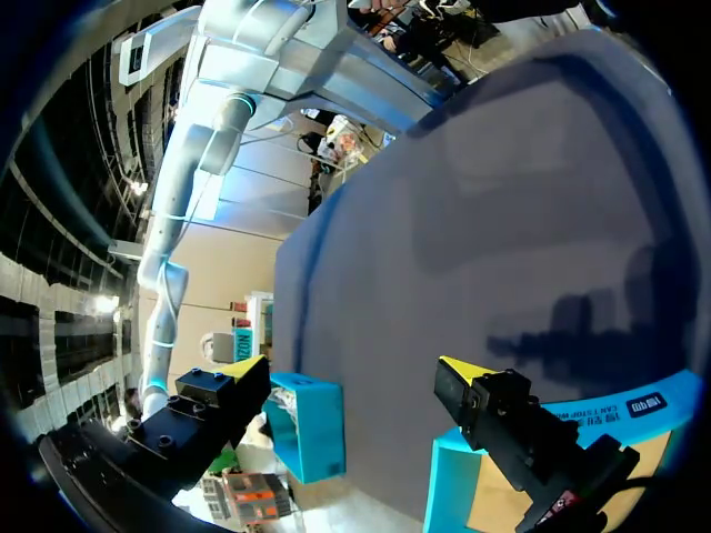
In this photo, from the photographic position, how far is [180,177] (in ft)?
1.482

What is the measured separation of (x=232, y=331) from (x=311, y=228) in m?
1.394

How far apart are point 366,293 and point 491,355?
343 mm

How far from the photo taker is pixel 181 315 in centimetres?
183.8

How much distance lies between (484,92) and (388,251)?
447 mm

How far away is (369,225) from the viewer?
0.610m

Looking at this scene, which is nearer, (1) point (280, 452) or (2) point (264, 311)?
(1) point (280, 452)

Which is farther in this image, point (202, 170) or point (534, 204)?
point (202, 170)

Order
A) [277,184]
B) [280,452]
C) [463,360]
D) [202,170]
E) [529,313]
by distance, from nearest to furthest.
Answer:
[529,313]
[463,360]
[202,170]
[280,452]
[277,184]

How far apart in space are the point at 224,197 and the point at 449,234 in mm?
2416

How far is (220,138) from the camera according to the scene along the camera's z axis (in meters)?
0.479

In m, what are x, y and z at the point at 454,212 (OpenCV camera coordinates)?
(0.189, -0.111, 0.399)

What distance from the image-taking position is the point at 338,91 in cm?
64.2

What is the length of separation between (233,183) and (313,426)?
248.4 centimetres

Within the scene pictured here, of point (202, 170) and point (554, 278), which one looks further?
point (202, 170)

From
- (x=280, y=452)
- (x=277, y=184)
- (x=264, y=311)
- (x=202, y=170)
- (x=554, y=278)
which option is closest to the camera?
(x=554, y=278)

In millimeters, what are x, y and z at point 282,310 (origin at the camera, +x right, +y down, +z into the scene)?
(-334, 181, 1069)

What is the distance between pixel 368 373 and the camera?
1.727 ft

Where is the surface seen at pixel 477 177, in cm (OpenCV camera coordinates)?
(22.6, -17.4, 36.2)

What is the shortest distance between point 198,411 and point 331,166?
285.6cm

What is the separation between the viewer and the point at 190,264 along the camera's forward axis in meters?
1.876

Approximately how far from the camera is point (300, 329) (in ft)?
2.857

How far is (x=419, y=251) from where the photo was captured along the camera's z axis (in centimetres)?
46.1
